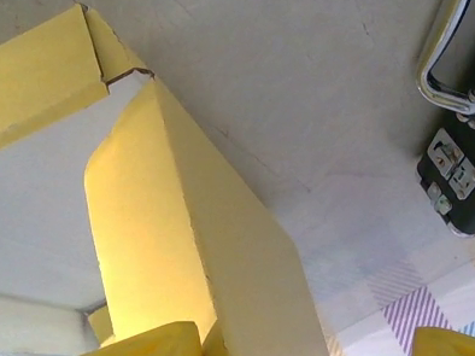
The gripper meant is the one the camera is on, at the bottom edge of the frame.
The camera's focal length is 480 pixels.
Looking down the gripper's axis, how far ahead of the tips is the box at (204, 244)? Tell me briefly.
3.0 cm along the approach axis.
to point at the box at (204, 244) how must the gripper move in left right and up down
Tell me briefly.
Just 2.6 cm left and 0.4 cm up.
